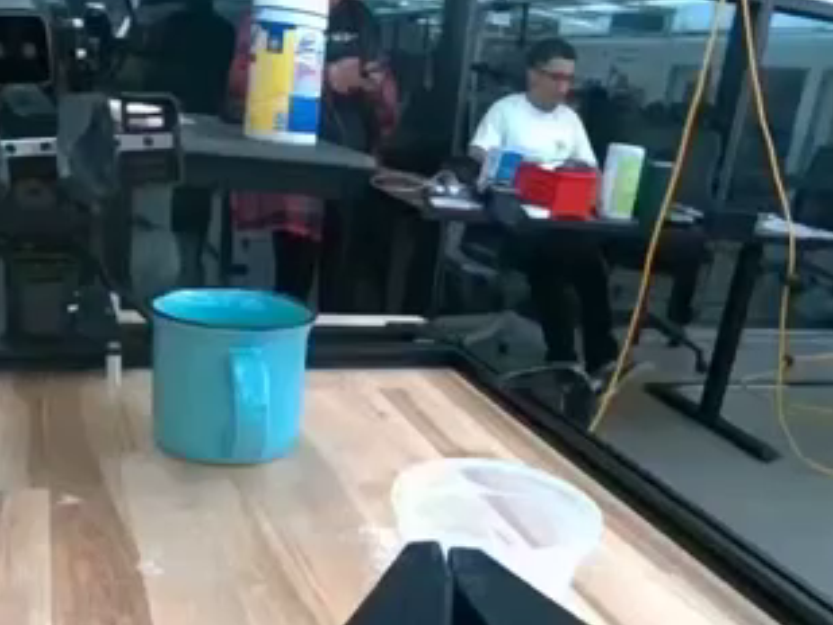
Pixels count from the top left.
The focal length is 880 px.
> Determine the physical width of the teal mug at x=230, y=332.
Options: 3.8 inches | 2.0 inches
3.8 inches
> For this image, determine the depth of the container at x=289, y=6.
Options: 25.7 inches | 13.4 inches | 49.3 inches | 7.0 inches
49.3 inches
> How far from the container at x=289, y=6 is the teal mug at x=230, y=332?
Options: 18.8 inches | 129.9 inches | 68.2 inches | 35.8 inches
35.8 inches
